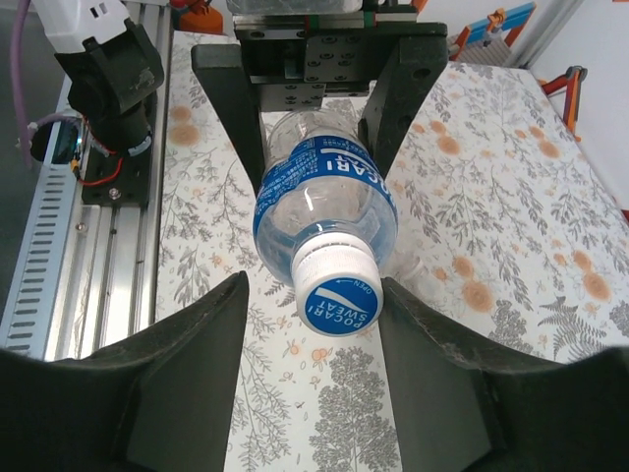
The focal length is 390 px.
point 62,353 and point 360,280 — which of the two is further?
point 62,353

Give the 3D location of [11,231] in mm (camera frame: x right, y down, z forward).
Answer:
(-322, -3, 403)

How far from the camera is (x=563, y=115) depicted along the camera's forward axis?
2.523 feet

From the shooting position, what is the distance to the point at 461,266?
1.652 feet

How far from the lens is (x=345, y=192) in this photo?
0.151 m

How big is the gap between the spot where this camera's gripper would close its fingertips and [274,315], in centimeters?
28.0

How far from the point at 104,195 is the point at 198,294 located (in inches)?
6.33

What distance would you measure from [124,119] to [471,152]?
1.662 ft

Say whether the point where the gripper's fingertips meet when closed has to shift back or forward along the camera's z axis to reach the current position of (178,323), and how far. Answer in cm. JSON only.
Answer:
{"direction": "back", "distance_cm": 5.4}

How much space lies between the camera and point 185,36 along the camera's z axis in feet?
2.058

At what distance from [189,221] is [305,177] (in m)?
0.334

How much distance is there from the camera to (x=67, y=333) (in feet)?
1.196

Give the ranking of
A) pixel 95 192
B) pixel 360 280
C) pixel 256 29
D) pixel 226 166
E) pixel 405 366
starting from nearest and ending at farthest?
pixel 405 366
pixel 360 280
pixel 256 29
pixel 95 192
pixel 226 166

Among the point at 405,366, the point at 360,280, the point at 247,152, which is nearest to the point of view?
the point at 405,366

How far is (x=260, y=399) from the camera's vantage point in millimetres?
371

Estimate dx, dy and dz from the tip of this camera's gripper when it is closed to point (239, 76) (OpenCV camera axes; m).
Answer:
(-0.031, -0.087, 0.016)

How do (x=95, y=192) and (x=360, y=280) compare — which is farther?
(x=95, y=192)

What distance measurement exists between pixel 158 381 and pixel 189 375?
1.6 centimetres

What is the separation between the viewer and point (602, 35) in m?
0.694

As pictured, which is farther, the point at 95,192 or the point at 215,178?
the point at 215,178

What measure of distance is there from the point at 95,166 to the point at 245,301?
1.322 ft

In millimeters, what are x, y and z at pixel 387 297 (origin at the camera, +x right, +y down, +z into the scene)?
(24, 21, 128)

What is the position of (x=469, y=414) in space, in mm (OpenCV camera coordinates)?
(24, 28, 60)

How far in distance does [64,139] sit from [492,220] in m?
0.585

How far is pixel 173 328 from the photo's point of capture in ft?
0.297

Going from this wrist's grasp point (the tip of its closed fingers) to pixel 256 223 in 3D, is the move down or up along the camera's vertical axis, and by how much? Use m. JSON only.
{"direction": "up", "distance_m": 0.024}

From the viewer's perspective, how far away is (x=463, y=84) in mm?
726
